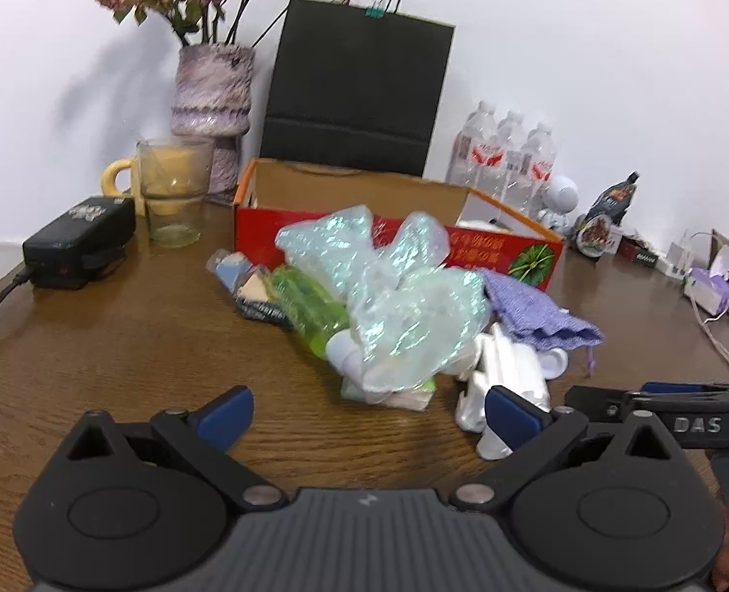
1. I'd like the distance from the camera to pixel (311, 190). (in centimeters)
Approx. 48.2 centimeters.
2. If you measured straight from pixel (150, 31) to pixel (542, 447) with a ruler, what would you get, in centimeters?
Approx. 78.1 centimeters.
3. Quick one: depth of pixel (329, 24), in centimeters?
Approx. 42.0 centimeters.
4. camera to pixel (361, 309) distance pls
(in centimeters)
Approx. 18.6 centimeters.
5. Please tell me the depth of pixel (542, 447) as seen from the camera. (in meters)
Approx. 0.073 meters.
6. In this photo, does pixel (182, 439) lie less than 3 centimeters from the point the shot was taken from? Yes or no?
No.
